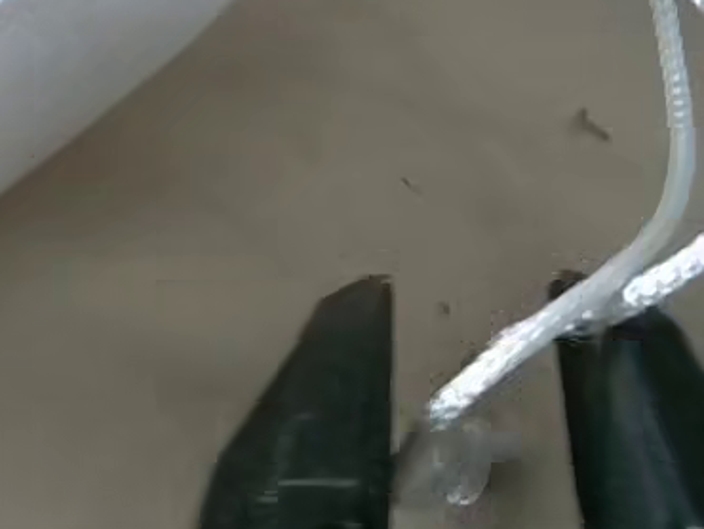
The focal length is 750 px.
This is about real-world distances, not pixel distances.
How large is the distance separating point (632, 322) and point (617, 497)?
1.8 cm

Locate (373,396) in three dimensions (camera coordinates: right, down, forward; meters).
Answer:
(0.002, 0.012, 0.070)

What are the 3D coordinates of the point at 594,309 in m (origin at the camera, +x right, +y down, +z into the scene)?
(0.026, 0.005, 0.077)

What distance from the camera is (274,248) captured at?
0.116 m

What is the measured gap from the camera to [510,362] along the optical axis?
81mm

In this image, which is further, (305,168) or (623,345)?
(305,168)

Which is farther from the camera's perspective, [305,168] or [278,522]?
[305,168]

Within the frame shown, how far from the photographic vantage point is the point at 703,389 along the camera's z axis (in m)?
0.068

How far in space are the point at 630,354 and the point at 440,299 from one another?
39 mm

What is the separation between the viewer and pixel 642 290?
7.6cm

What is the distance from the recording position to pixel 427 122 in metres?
0.135

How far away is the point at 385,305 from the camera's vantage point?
8.1cm

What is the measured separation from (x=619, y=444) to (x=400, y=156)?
72 millimetres

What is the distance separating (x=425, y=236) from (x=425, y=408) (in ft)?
0.110

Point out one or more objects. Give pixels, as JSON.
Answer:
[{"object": "cord", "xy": [672, 185]}]

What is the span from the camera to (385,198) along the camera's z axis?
0.403 ft

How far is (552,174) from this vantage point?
0.413 feet
